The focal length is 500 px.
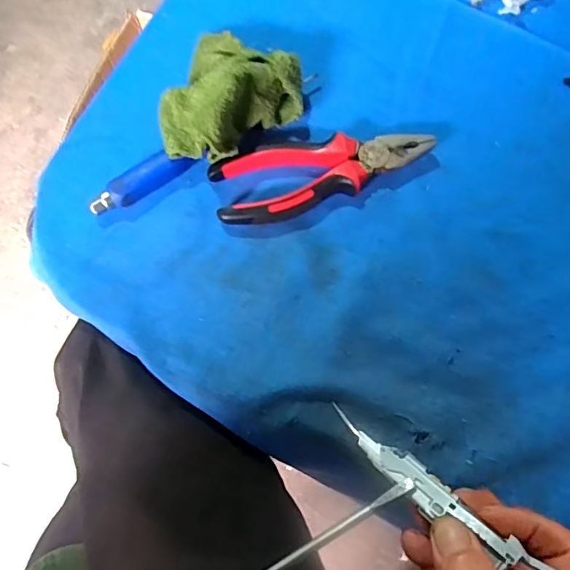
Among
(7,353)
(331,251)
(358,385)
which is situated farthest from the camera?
(7,353)

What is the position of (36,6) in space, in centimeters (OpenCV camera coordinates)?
(-57.8, -64.6, 115.3)

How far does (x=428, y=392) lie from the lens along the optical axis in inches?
12.46

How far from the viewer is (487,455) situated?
0.305 meters

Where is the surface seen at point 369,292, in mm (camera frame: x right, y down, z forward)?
(58, 5, 337)

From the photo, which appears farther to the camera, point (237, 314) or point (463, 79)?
point (463, 79)

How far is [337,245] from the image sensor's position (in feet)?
1.140

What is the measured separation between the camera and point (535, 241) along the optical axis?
0.353 meters

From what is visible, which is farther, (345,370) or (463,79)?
(463,79)

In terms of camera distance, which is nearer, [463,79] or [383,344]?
[383,344]

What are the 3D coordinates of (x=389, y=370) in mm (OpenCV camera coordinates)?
(67, 55, 318)

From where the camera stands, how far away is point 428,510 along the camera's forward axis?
0.878ft

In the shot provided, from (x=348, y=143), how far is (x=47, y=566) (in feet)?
1.256

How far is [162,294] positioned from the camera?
1.107ft

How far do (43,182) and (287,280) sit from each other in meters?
0.191

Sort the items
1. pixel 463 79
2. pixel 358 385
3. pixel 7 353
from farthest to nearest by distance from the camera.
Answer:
pixel 7 353
pixel 463 79
pixel 358 385

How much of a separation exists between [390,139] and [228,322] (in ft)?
0.570

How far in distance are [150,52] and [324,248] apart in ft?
0.678

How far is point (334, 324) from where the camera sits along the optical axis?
1.077ft

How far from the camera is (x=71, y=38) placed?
116.6 cm

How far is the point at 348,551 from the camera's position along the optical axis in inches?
33.71

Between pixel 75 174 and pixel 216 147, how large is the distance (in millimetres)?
108

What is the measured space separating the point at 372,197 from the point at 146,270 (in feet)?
0.553
